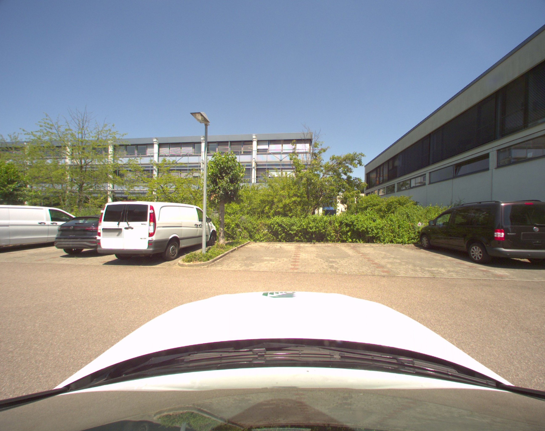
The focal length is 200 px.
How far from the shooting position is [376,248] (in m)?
8.71

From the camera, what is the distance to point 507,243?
554 cm

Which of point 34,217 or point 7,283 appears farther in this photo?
point 34,217

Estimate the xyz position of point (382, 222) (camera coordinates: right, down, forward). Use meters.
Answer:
(5.55, 0.40, 10.63)

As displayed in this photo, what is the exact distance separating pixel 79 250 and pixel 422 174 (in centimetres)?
2291

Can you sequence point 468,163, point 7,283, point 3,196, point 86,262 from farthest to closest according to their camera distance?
point 468,163 → point 3,196 → point 86,262 → point 7,283

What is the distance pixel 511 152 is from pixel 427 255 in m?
8.96

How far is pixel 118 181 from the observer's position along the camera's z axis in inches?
789

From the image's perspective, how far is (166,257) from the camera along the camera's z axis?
252 inches

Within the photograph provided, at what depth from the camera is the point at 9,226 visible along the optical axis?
807 centimetres

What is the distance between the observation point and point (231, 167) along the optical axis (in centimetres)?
811

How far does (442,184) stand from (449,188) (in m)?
0.89

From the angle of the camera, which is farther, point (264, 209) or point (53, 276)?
point (264, 209)

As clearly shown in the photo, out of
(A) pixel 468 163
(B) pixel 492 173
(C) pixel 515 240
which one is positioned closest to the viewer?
(C) pixel 515 240

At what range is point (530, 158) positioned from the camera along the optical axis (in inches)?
364

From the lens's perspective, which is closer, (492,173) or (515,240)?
(515,240)

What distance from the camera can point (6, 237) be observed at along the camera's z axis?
8022mm

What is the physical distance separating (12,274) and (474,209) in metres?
13.2

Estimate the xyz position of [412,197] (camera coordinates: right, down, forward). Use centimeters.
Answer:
(1276, -157, 1911)

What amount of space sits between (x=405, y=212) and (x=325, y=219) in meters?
6.35

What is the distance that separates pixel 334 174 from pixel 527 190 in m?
9.06

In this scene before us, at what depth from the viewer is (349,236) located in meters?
10.3

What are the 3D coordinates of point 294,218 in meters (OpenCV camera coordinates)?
(0.95, 0.23, 10.75)
